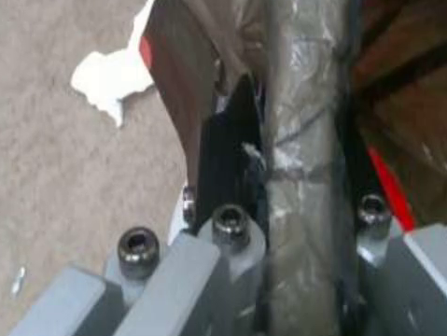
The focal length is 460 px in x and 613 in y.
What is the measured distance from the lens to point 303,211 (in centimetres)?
10.6

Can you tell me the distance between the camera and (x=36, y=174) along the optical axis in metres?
0.59

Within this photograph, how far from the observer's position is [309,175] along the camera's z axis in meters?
0.11

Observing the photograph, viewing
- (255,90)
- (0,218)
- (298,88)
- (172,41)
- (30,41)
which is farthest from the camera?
(30,41)

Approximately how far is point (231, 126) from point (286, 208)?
0.04 m

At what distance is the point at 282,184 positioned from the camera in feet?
0.35

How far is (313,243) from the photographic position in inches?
4.12

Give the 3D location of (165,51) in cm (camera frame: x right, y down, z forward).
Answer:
(-2.6, -4.0, 20.4)

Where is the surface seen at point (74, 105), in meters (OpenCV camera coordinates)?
(-0.211, -0.066, 0.634)

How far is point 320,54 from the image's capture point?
11.1 centimetres

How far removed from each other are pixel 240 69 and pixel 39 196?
493mm

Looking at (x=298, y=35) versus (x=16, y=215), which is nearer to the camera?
(x=298, y=35)

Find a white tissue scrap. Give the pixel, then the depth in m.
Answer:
(113, 80), 0.633 m

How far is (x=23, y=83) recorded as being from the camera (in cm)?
64.9

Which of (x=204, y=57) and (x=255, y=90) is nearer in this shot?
(x=255, y=90)

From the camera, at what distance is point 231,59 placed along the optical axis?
0.15 metres

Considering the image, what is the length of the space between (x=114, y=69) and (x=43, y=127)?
0.378 feet

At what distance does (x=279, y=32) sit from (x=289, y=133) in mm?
20
